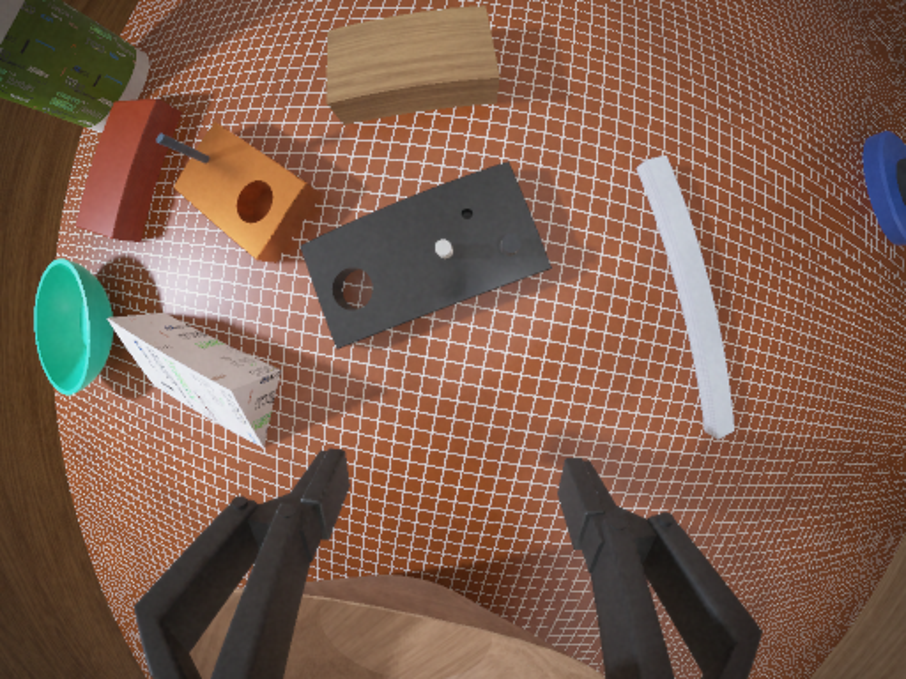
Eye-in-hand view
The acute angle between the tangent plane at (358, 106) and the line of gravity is 1 deg.
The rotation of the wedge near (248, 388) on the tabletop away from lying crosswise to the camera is 20 deg.
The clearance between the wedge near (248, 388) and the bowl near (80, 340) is 28 mm.
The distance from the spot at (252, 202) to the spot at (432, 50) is 112 mm.
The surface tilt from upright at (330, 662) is 38 deg.
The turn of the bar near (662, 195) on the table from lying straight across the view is 71 deg.
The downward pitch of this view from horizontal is 83 deg.
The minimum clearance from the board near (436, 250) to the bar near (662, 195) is 62 mm.
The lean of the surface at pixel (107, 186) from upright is 90 deg.
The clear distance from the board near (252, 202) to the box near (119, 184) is 37 mm.
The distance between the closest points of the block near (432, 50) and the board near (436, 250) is 36 mm.
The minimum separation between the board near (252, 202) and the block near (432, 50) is 34 mm.
